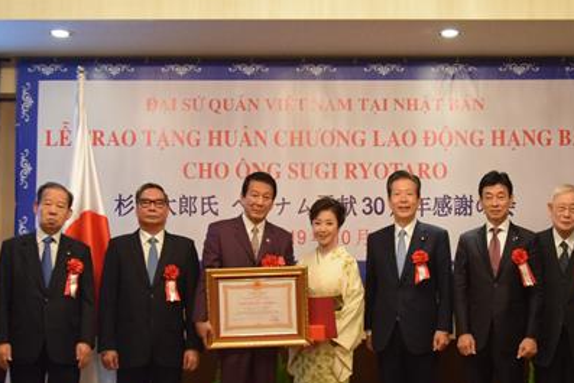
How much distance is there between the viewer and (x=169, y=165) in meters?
5.76

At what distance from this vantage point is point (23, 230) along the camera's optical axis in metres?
5.71

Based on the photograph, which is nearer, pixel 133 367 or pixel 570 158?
pixel 133 367

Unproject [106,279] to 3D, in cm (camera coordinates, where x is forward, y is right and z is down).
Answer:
(400, -89, 44)

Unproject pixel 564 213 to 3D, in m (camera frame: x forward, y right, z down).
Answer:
(4.08, 1.41, 0.11)

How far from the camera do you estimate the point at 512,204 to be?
18.3 ft

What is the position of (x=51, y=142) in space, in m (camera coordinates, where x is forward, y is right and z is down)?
(5.81, -1.66, -0.34)

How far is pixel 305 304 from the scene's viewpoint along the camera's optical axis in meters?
3.90

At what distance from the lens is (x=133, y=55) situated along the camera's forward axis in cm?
589

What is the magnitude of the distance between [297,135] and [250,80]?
517 millimetres

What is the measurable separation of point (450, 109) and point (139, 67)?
7.31ft

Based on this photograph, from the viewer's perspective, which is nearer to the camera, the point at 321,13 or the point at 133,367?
the point at 133,367

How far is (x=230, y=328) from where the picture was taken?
3.91 metres

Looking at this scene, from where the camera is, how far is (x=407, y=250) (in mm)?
4044

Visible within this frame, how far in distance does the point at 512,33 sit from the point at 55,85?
3.18m

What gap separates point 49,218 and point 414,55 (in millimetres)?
2970

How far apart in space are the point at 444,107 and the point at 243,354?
8.59 feet

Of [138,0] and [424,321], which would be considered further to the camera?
[138,0]

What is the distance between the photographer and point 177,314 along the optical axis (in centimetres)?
397

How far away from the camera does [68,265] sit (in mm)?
3920

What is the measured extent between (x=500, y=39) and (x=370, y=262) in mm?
2151
